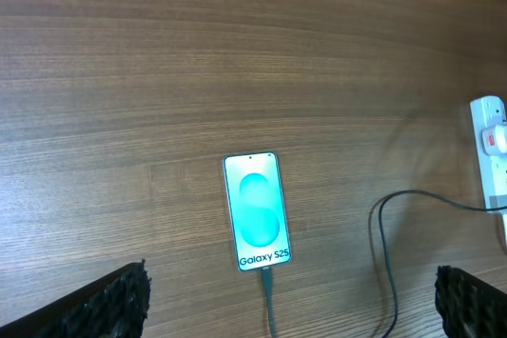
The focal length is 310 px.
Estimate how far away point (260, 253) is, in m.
0.392
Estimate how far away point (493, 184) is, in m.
0.524
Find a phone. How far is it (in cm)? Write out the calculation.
Pixel: (254, 189)
Opposite edges: (248, 154), (265, 266)
Size in pixels = sqrt((265 - 248)^2 + (266 - 154)^2) = 113 px
Real size ≈ 14.5 cm
Depth = focal length * real size / size in pixels = 310 * 14.5 / 113 = 39.8 cm
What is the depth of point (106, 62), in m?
0.367
